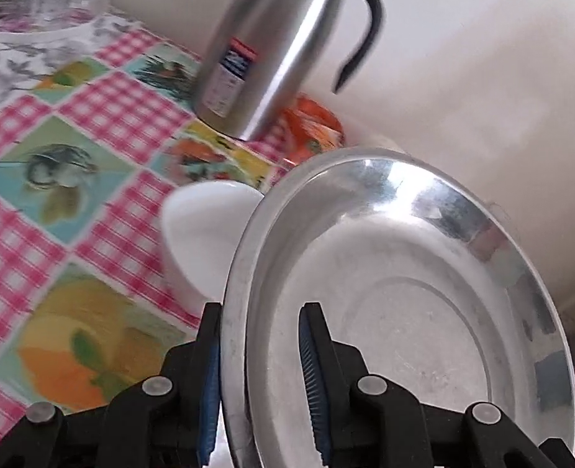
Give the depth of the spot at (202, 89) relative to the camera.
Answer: 43.4 cm
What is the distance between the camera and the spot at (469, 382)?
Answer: 18.4 cm
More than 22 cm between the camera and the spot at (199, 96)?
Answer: yep
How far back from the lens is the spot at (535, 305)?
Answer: 20.9 cm
